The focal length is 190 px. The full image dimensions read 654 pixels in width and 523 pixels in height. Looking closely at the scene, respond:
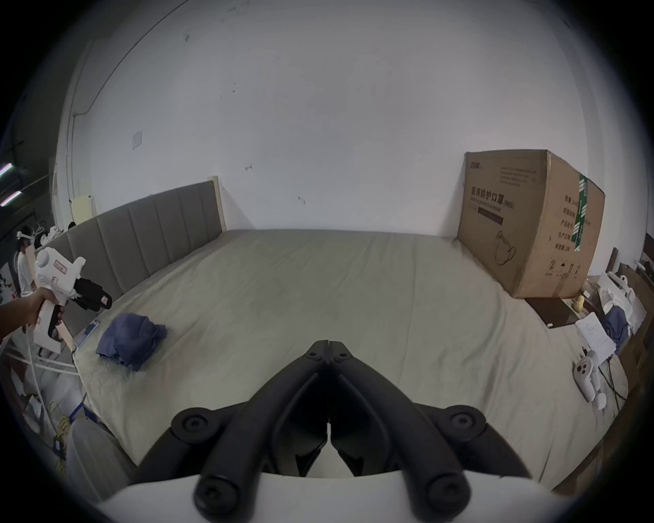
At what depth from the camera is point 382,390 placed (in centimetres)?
6.3

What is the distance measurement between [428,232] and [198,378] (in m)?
1.198

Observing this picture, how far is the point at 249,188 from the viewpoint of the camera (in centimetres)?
110.3

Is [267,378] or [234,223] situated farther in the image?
[234,223]

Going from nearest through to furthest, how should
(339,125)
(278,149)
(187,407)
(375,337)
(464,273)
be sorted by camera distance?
(187,407) → (375,337) → (464,273) → (339,125) → (278,149)

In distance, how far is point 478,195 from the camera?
0.713m

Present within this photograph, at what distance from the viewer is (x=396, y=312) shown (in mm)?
463

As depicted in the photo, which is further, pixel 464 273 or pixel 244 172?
pixel 244 172

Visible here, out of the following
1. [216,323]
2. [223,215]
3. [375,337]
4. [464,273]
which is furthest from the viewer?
[223,215]

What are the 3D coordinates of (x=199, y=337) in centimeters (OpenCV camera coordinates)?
(-30.8, 18.4, 38.3)

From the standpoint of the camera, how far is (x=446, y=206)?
93.7 cm

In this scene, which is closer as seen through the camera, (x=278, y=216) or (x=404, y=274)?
(x=404, y=274)

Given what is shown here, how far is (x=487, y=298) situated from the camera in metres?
0.469

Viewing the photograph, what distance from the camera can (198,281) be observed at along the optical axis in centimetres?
61.4

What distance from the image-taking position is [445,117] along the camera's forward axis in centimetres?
71.0

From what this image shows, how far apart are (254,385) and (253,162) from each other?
1.151 m

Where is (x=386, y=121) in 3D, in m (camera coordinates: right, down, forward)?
(0.310, -0.729, 0.800)

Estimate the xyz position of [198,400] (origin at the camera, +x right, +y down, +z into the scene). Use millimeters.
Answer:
(-234, 253, 241)

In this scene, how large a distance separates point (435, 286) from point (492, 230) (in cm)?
41.2

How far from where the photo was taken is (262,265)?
2.348 feet

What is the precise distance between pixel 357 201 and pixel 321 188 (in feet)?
0.700

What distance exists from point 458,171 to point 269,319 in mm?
1144

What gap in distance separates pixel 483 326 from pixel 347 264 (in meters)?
0.493
